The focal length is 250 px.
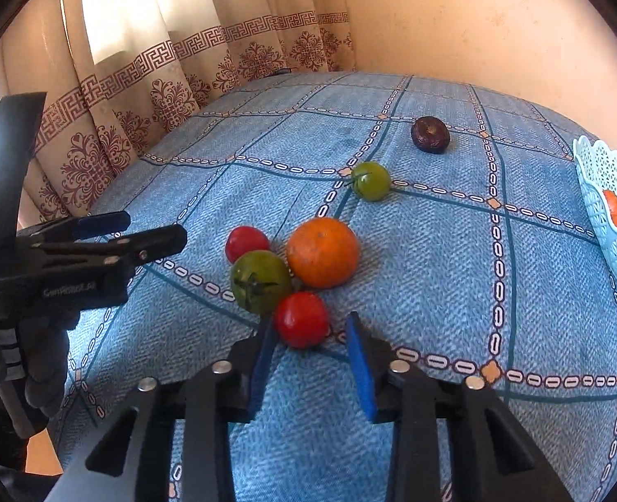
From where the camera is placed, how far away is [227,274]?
0.17 metres

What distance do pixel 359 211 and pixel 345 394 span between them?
12.1 cm

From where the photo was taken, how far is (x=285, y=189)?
0.21 metres

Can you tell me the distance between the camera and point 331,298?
0.14m

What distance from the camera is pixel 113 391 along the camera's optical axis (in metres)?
0.11

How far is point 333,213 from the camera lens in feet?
0.58

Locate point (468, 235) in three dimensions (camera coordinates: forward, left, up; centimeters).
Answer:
(14.5, -10.7, 1.1)

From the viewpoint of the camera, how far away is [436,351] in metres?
0.11

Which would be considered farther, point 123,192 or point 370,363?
point 123,192

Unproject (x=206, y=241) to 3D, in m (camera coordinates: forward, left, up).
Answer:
(0.186, 0.079, 0.008)

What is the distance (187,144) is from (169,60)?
218mm

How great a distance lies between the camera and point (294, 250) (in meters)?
0.13

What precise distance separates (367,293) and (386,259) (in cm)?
2.7

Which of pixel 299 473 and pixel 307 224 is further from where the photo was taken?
pixel 307 224

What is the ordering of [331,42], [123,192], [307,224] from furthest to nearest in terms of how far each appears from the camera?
[331,42], [123,192], [307,224]

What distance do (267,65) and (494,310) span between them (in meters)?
0.74

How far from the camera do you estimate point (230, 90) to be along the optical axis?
477 millimetres

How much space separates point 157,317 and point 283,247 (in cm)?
10.3

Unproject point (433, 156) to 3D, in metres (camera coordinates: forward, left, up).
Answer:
(0.204, -0.116, 0.088)

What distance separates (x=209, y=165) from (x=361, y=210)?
187 millimetres

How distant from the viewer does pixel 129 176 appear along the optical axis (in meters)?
0.30

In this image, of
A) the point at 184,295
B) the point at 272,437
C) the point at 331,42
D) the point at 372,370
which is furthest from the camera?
the point at 331,42

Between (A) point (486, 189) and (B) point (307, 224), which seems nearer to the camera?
(B) point (307, 224)
